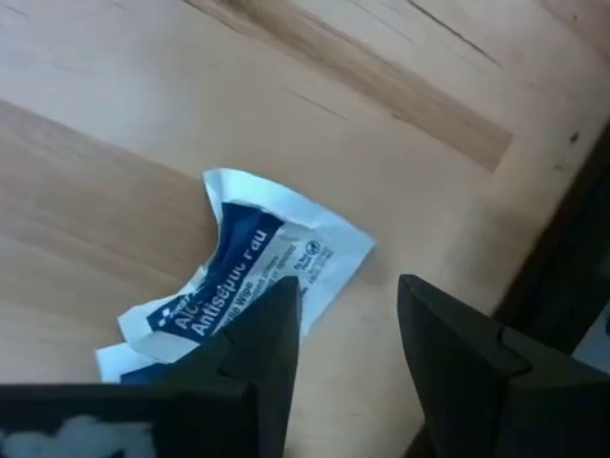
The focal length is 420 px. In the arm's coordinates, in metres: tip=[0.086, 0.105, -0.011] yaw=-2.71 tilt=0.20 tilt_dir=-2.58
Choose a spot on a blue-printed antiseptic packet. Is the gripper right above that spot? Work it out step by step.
Blue-printed antiseptic packet: pixel (285, 237)
Where the gripper would land: (355, 288)
Gap right in the image ≈ -0.020 m
Gap up in the image ≈ 0.017 m
Image right, in the arm's axes = (cos(yaw), sin(yaw)) = (cos(-2.71), sin(-2.71)) = (-0.908, -0.418)
Image up, in the arm's axes = (-sin(yaw), cos(yaw)) = (0.418, -0.908)
Move = gap right * image right + gap up * image up = -0.020 * (-0.908, -0.418) + 0.017 * (0.418, -0.908) = (0.025, -0.007) m
Target = tip + move = (0.086, 0.105) + (0.025, -0.007) = (0.111, 0.098) m
Distance to move = sqrt(0.025^2 + (-0.007)^2) = 0.026 m
Lined up (within 0.02 m)? 0.026 >= 0.02, so no
